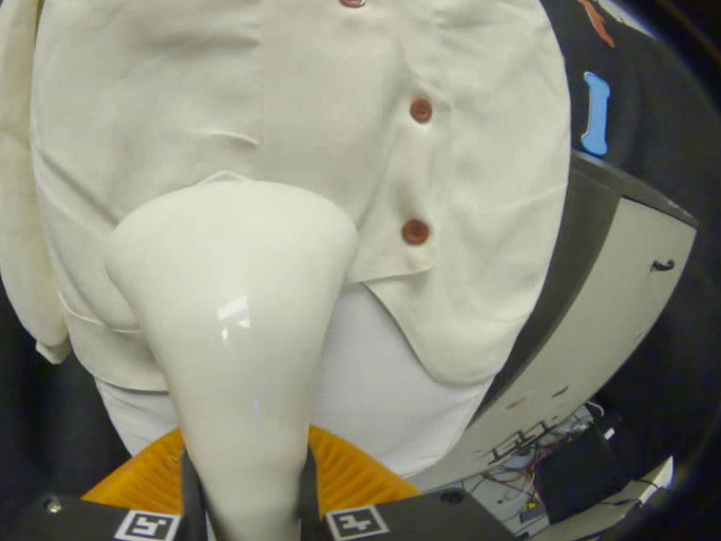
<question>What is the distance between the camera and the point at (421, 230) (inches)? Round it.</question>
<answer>7 in</answer>
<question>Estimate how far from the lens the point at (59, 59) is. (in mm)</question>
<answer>80 mm</answer>
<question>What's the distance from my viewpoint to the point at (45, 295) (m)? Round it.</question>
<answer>0.15 m</answer>
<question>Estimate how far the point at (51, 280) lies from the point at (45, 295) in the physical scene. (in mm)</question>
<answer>14 mm</answer>
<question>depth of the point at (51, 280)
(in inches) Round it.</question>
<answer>6 in</answer>
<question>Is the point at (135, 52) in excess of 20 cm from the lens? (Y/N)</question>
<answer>N</answer>
